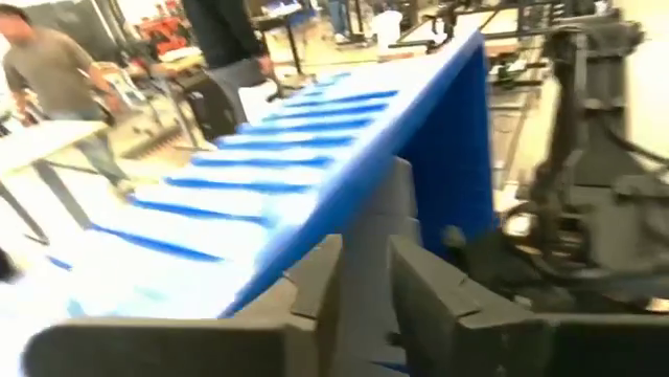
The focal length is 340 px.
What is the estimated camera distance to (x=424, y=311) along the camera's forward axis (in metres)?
0.073

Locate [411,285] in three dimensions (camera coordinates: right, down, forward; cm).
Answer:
(1.8, 2.3, 8.1)

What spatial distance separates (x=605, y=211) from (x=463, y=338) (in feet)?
0.755

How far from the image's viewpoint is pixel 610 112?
347mm

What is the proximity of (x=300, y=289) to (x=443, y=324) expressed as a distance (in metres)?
0.028

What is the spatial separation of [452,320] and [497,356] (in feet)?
0.045

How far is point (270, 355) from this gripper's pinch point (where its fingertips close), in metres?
0.076

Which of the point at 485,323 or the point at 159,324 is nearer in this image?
the point at 159,324

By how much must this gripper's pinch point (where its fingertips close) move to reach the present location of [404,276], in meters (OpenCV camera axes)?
(0.007, 0.003, -0.023)

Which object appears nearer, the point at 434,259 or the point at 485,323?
the point at 485,323

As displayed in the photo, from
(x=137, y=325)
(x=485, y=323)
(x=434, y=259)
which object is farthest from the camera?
(x=434, y=259)

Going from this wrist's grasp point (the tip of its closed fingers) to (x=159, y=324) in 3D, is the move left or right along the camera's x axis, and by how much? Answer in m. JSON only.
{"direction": "left", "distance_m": 0.028}

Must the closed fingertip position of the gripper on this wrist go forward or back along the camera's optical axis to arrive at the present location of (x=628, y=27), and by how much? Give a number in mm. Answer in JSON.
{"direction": "forward", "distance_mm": 258}

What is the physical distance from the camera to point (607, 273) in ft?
0.715

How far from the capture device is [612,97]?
35.0cm

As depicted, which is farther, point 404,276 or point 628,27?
point 628,27

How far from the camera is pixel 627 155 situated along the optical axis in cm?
31.9

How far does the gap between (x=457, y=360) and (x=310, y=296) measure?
28 mm

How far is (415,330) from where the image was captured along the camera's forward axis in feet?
0.258

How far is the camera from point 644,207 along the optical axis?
215 millimetres

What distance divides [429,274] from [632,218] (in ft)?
0.719

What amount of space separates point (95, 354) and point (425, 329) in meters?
0.059

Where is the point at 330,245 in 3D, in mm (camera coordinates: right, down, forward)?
(-2, 15, 95)

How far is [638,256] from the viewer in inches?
8.08

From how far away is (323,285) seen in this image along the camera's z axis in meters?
0.070

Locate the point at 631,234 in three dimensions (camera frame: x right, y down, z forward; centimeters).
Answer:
(18.7, 2.7, 21.2)

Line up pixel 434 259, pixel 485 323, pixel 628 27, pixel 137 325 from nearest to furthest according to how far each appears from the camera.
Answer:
pixel 137 325, pixel 485 323, pixel 434 259, pixel 628 27
